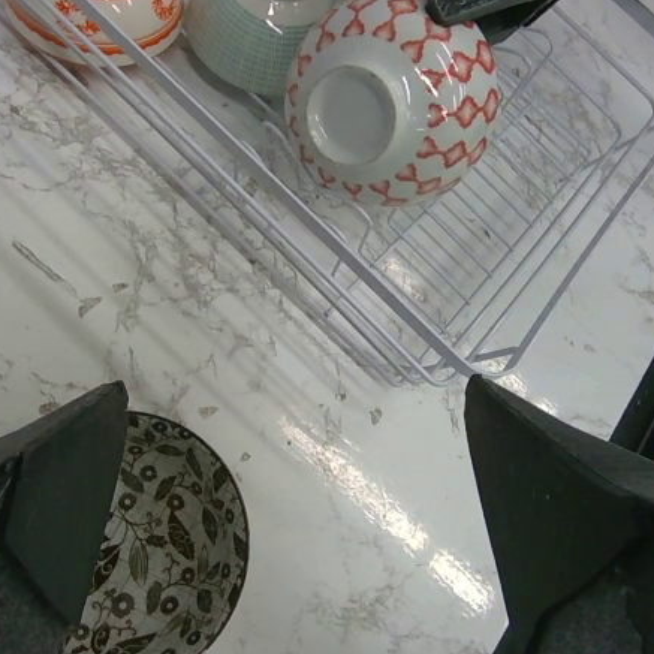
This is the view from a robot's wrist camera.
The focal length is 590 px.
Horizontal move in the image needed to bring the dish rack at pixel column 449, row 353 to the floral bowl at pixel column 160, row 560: left.
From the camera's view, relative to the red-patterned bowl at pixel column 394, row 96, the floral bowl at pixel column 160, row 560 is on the left.
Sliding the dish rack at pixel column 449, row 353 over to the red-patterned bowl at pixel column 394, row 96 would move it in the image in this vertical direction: up.
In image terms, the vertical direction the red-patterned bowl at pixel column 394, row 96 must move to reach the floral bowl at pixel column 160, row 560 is down.
